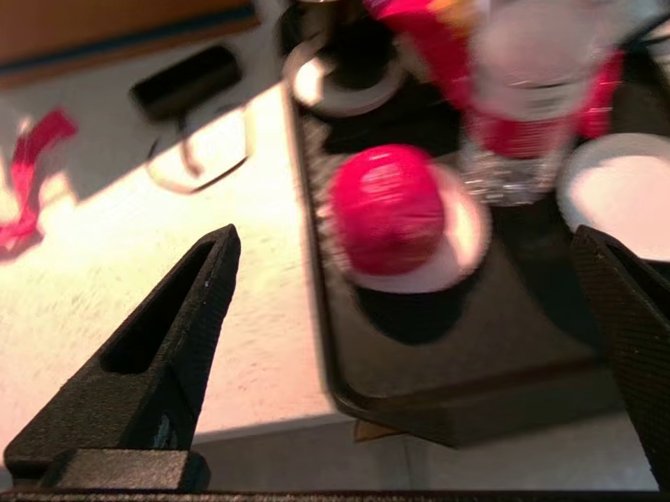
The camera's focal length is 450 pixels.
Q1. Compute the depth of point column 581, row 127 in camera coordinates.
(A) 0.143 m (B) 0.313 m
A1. B

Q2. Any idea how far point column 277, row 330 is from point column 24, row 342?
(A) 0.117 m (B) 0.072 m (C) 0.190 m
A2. C

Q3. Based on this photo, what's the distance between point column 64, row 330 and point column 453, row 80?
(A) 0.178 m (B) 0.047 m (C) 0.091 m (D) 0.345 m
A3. D

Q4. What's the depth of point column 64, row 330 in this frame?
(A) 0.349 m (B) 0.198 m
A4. A

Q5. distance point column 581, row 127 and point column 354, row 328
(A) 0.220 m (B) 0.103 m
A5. A

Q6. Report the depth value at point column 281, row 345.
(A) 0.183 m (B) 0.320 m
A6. B

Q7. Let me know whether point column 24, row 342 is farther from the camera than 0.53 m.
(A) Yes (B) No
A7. B

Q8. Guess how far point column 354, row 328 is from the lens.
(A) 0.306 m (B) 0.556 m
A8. A

